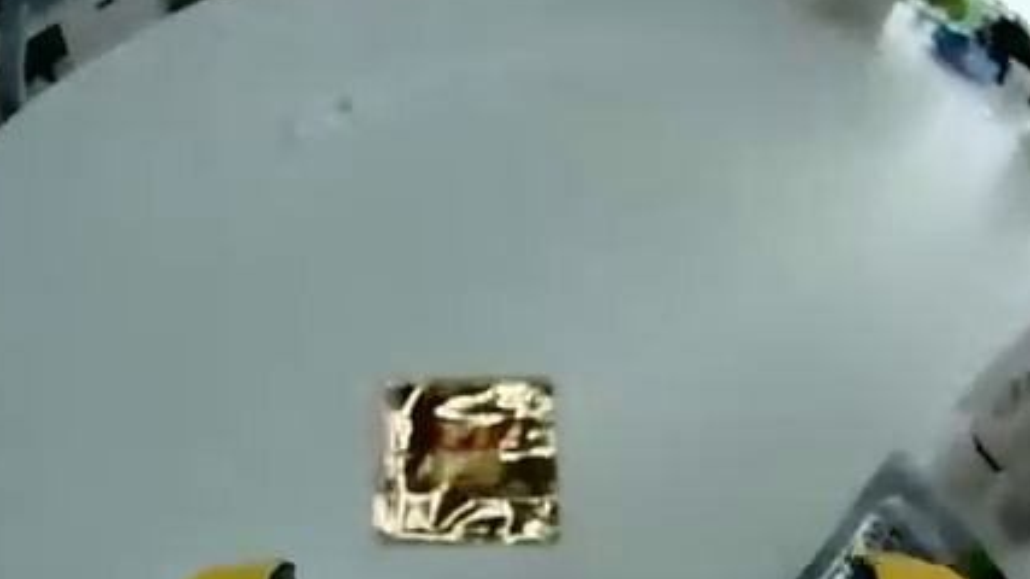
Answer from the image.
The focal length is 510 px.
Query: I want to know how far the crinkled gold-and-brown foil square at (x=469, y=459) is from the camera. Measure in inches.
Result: Approximately 7.0 inches.
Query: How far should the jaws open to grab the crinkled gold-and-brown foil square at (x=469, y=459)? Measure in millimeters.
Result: Approximately 63 millimeters.
